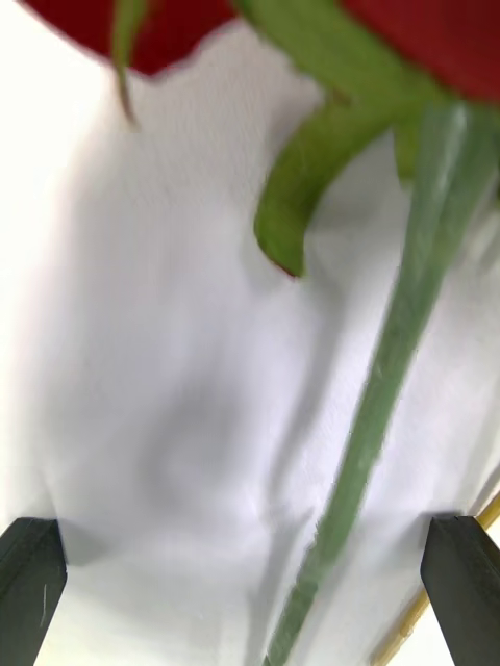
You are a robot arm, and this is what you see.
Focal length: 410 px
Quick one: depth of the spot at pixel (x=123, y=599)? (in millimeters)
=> Approximately 117 mm.
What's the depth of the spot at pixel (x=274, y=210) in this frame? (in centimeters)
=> Maybe 7.6 cm.
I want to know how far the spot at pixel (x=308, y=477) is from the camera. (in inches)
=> I'd say 3.9 in.
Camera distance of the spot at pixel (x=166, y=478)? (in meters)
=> 0.100 m.
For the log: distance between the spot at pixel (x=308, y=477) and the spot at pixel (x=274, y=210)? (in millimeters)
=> They're about 63 mm apart.
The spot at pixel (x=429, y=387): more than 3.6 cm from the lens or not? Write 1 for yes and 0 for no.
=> 1
